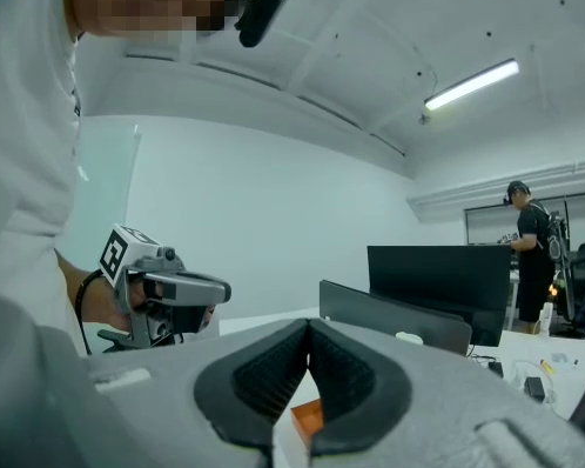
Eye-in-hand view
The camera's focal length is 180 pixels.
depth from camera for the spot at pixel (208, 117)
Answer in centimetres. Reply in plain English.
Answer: From the lens, the spot at pixel (208, 117) is about 174.6 cm away.
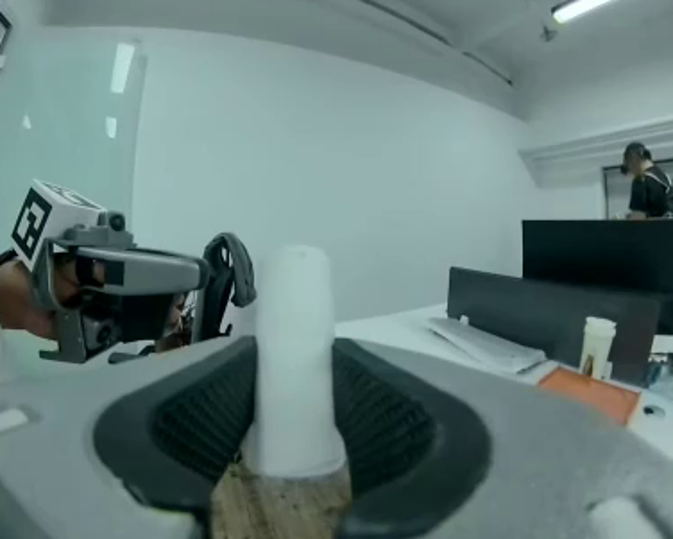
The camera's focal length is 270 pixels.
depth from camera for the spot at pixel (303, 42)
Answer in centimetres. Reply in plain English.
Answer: From the lens, the spot at pixel (303, 42) is about 164.0 cm away.
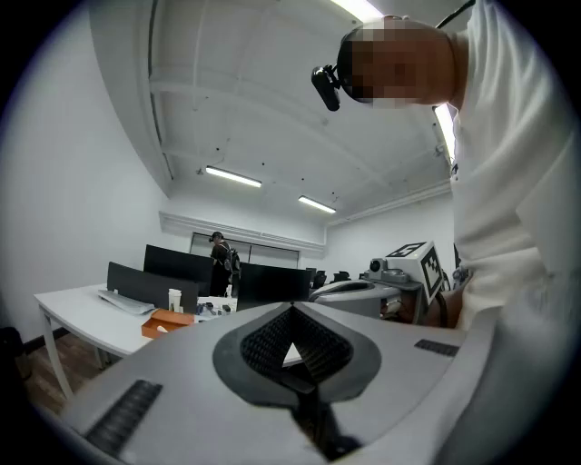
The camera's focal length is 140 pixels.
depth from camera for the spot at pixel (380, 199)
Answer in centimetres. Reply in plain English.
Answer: From the lens, the spot at pixel (380, 199) is about 339.9 cm away.
